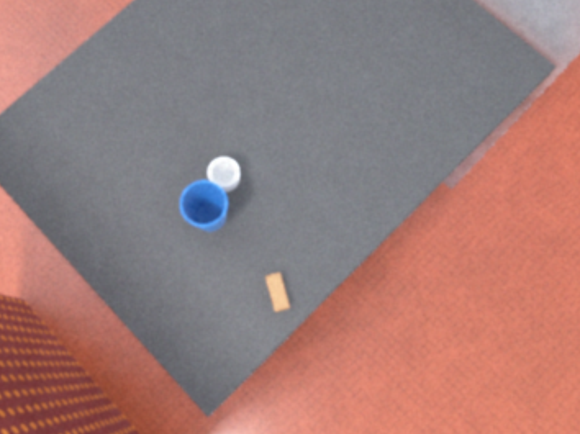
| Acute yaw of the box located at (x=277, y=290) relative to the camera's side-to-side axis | 74 deg |
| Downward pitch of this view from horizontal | 77 deg |
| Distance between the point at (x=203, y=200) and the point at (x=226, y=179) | 51 mm |
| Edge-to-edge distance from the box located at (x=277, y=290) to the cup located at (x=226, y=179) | 141 mm |
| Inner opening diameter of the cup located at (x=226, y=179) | 37 mm |
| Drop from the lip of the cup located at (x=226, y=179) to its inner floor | 29 mm |
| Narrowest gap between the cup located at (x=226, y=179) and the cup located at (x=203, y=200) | 13 mm |
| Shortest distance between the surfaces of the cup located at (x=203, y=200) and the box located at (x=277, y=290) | 99 mm |
